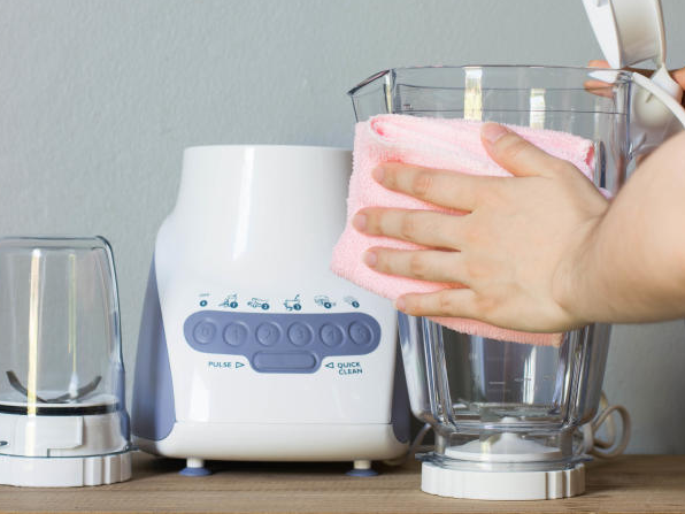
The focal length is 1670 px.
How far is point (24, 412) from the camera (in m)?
0.924
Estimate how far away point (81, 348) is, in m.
0.953
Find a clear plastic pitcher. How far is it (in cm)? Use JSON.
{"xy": [498, 373], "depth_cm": 90.4}
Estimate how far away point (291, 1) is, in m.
1.098
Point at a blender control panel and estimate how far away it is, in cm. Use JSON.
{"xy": [283, 336], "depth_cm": 94.3}
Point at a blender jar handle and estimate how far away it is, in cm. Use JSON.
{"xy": [656, 120], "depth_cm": 90.6}
